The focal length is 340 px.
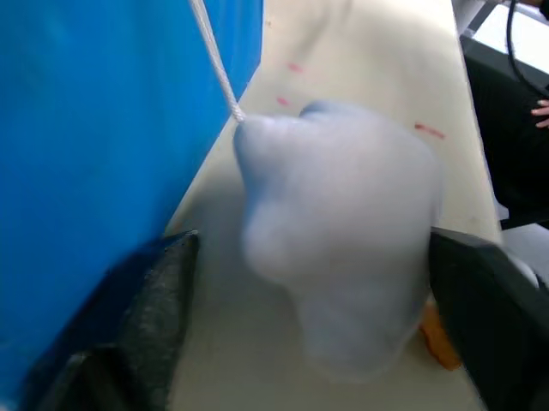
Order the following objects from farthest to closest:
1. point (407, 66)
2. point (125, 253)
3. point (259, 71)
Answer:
point (407, 66)
point (259, 71)
point (125, 253)

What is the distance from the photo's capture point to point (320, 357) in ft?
0.295

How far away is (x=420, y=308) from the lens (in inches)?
3.62

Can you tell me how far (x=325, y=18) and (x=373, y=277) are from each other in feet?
0.745

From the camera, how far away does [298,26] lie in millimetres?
227

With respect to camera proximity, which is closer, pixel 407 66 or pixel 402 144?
pixel 402 144

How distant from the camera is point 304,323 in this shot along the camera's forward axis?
0.087 m

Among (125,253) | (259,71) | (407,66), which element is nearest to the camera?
(125,253)

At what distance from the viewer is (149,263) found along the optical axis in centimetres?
7.1

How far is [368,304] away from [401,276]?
0.011 metres

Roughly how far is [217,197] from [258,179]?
0.047 metres

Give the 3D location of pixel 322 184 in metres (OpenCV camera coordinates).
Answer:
(0.010, -0.005, 0.075)

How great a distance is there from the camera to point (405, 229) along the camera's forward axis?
83mm

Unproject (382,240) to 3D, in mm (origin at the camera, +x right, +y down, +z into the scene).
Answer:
(25, 8, 79)

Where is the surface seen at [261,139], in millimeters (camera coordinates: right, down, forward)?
(-4, -16, 80)

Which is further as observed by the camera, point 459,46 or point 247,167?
point 459,46

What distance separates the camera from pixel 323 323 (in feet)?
0.270

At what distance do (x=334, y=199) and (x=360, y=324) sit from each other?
33 millimetres

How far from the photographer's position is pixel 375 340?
3.38 inches

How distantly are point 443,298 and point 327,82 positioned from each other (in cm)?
14.7

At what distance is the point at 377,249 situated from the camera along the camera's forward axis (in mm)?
79

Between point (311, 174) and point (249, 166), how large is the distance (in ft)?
0.050

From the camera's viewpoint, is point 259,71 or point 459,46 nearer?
point 259,71
